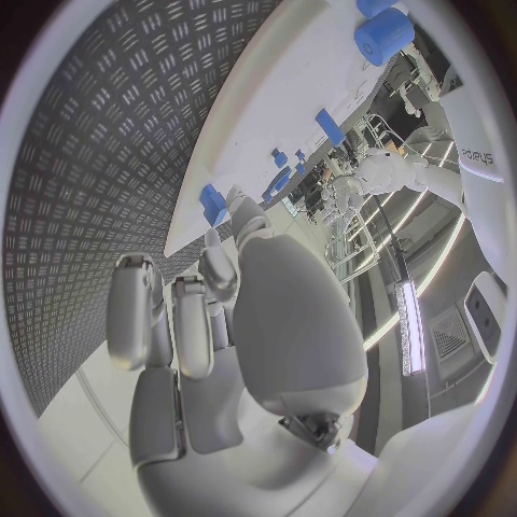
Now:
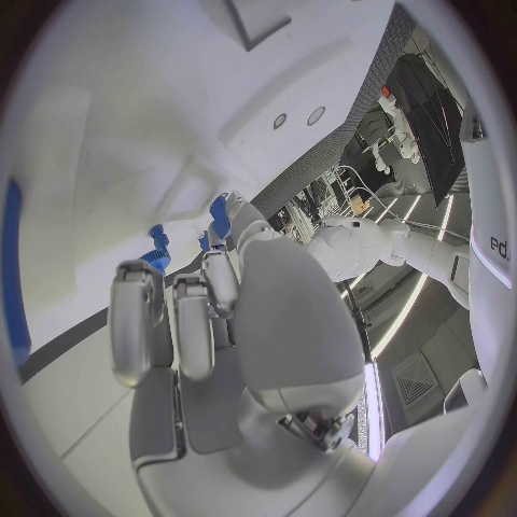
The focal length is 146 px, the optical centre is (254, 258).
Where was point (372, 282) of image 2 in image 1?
[410, 234]
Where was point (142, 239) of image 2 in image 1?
[292, 154]
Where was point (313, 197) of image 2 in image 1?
[350, 143]
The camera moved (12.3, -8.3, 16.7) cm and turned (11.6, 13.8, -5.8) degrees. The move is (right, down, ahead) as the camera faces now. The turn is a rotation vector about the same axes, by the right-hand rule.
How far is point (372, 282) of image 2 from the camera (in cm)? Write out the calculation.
Same point in image 1: (410, 234)
Lens distortion: too large to triangulate
Depth: about 331.4 cm
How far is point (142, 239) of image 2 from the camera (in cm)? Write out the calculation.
Same point in image 1: (292, 154)
Lens distortion: too large to triangulate
Depth: about 11.1 cm
